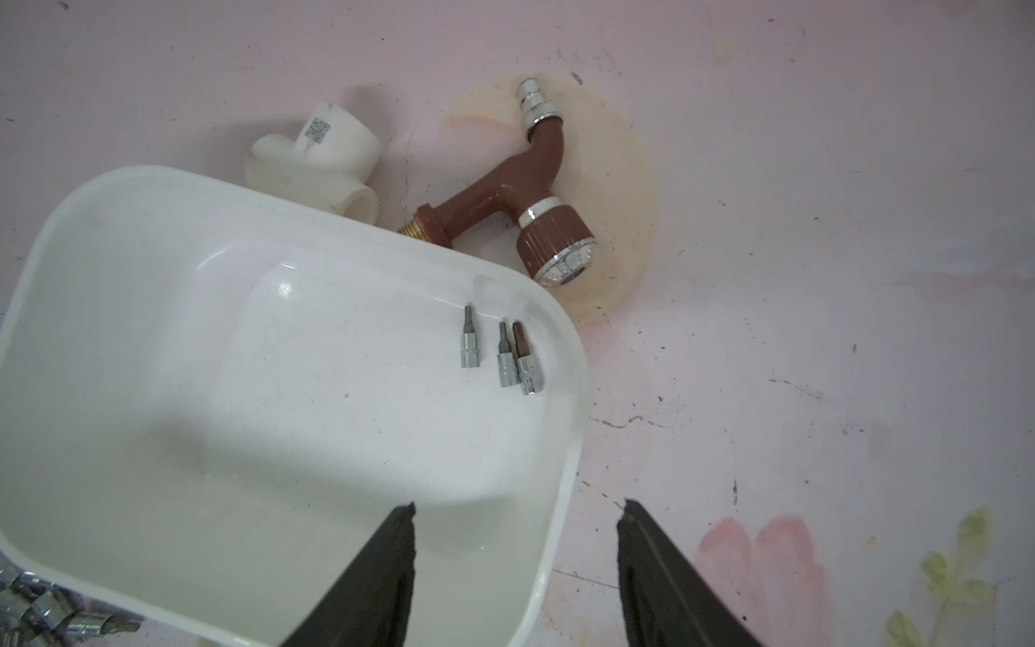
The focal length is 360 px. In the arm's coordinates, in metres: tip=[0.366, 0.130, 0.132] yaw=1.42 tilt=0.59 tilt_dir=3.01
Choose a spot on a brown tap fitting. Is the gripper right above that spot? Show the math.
Brown tap fitting: pixel (555, 241)
Where the gripper would land: (517, 438)
Offset right in the picture ~ 0.018 m
Offset up in the picture ~ 0.094 m
Picture right, in the arm's axes = (cos(yaw), sin(yaw)) = (cos(1.42), sin(1.42)) = (0.150, 0.989)
Picture up, in the arm's axes = (-sin(yaw), cos(yaw)) = (-0.989, 0.150)
Move = offset right * picture right + offset up * picture up = 0.018 * (0.150, 0.989) + 0.094 * (-0.989, 0.150) = (-0.090, 0.032) m
Goal = tip + move = (0.366, 0.130) + (-0.090, 0.032) = (0.276, 0.162) m
Distance to move = sqrt((-0.090)**2 + 0.032**2) = 0.096 m
Lined up (within 0.02 m)? 0.096 >= 0.02, so no
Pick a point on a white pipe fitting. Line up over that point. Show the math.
White pipe fitting: pixel (314, 171)
Where the gripper would land: (517, 438)
Offset right in the picture ~ -0.104 m
Offset up in the picture ~ 0.128 m
Picture right, in the arm's axes = (cos(yaw), sin(yaw)) = (cos(1.42), sin(1.42)) = (0.150, 0.989)
Picture up, in the arm's axes = (-sin(yaw), cos(yaw)) = (-0.989, 0.150)
Move = offset right * picture right + offset up * picture up = -0.104 * (0.150, 0.989) + 0.128 * (-0.989, 0.150) = (-0.142, -0.084) m
Goal = tip + move = (0.366, 0.130) + (-0.142, -0.084) = (0.224, 0.046) m
Distance to move = sqrt((-0.142)**2 + (-0.084)**2) = 0.165 m
Lined up before moving (within 0.02 m)? 0.165 >= 0.02, so no
